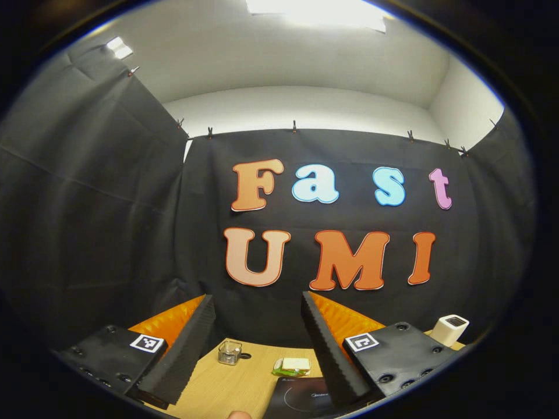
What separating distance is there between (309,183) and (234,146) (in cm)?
53.9

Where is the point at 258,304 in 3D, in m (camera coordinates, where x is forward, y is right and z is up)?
(0.785, -0.087, -0.520)

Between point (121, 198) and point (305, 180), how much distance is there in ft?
2.788

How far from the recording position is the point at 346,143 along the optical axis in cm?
96.2

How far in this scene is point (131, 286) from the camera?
51.0 centimetres

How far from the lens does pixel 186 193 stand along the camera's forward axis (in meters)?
0.955

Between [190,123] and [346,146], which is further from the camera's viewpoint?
[190,123]

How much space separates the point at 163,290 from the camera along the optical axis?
696 mm

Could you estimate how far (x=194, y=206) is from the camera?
94.0 centimetres

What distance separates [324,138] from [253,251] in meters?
0.806

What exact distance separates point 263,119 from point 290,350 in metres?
2.408

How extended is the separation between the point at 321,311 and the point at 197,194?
99.2 cm

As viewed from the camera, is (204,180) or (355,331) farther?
(204,180)

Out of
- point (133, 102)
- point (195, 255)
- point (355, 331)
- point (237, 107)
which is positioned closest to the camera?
point (355, 331)

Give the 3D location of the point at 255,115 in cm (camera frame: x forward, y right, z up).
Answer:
(201.3, -25.1, 131.6)

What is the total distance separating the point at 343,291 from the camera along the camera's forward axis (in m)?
0.752

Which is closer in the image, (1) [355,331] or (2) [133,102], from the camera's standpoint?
(1) [355,331]

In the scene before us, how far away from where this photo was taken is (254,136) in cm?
107.1

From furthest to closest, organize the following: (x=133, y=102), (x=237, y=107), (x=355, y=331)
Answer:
(x=237, y=107), (x=133, y=102), (x=355, y=331)

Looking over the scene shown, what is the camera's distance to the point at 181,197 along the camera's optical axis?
0.943 meters

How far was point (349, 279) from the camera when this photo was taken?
0.754 metres

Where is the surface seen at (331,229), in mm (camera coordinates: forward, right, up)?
(833, 242, -104)

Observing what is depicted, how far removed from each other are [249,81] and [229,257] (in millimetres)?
2640
